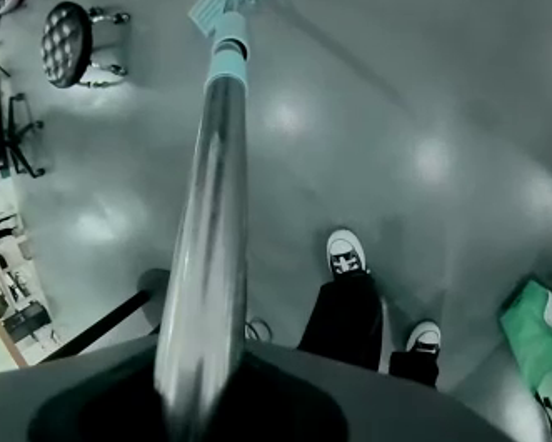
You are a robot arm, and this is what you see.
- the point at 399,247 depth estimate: 75.6 cm
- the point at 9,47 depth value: 93.7 cm
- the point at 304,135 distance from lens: 71.8 cm
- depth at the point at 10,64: 99.2 cm
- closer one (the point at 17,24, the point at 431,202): the point at 431,202
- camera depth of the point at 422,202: 69.0 cm
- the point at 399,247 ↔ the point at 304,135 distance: 42.6 cm
